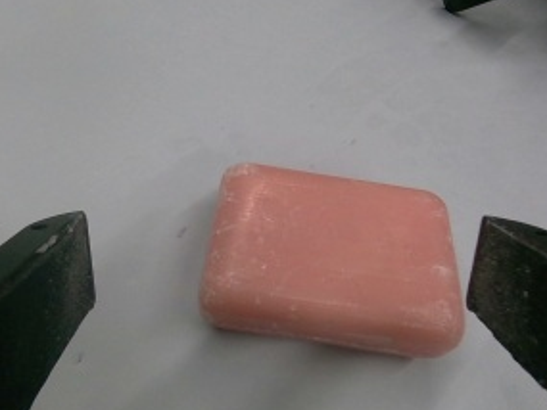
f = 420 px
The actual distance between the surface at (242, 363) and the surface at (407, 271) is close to 5.8 cm.
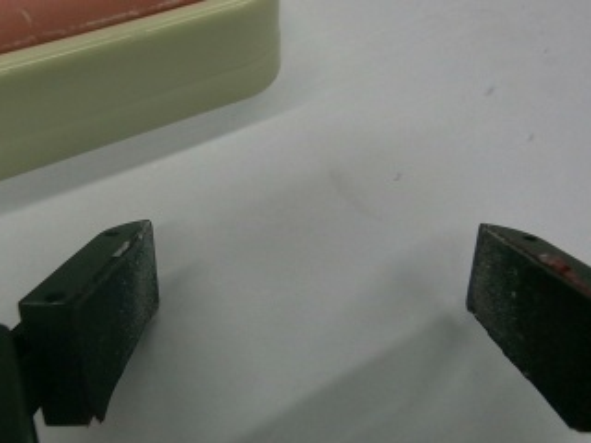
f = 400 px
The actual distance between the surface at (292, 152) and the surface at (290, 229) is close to 2.7 cm.
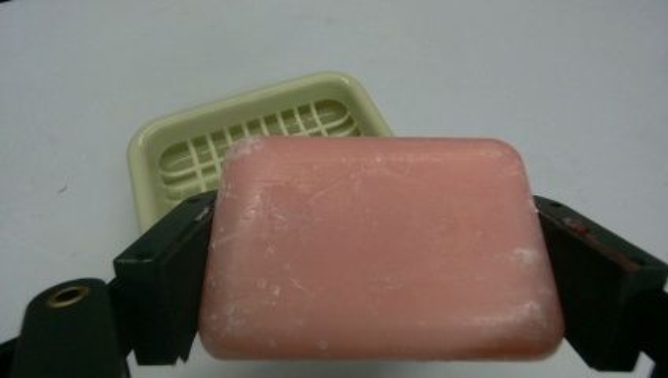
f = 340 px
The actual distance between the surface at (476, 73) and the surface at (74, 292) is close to 24.9 cm.
